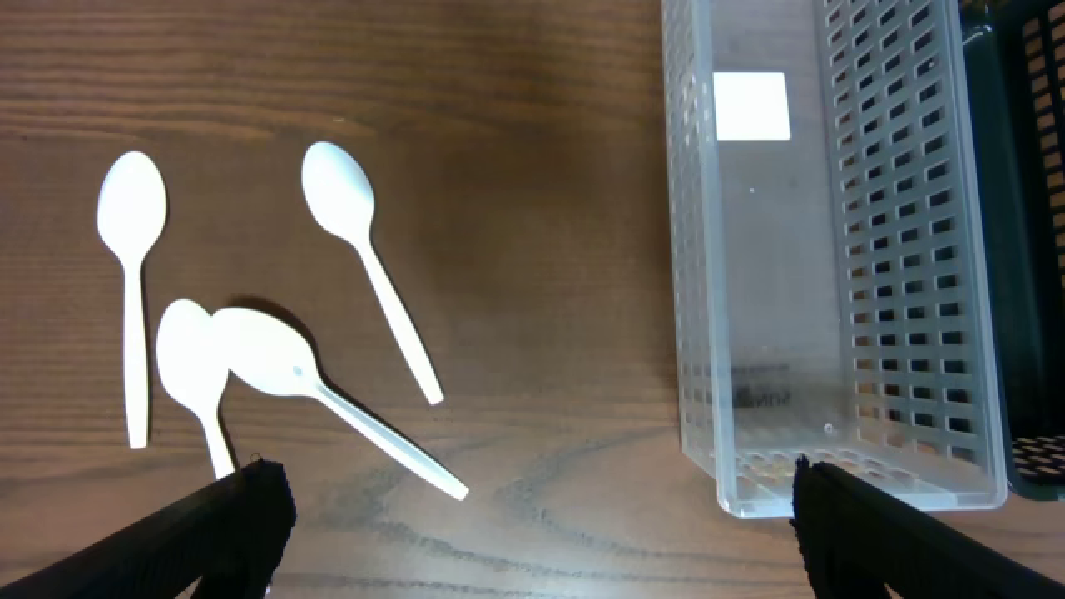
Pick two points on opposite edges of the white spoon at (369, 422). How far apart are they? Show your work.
Physical size: about 17.0 cm
Edge pixels: (213, 318), (465, 486)
Apparent size = sqrt((465 - 213)^2 + (486 - 318)^2) = 303 px
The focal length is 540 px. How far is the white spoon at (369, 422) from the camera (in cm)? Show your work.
Depth = focal length * physical size / apparent size = 540 * 17.0 / 303 = 30.3 cm
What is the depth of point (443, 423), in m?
0.31
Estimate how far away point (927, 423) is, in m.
0.27
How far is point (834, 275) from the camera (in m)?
0.33
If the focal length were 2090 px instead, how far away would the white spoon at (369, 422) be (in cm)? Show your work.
Depth = focal length * physical size / apparent size = 2090 * 17.0 / 303 = 117.3 cm
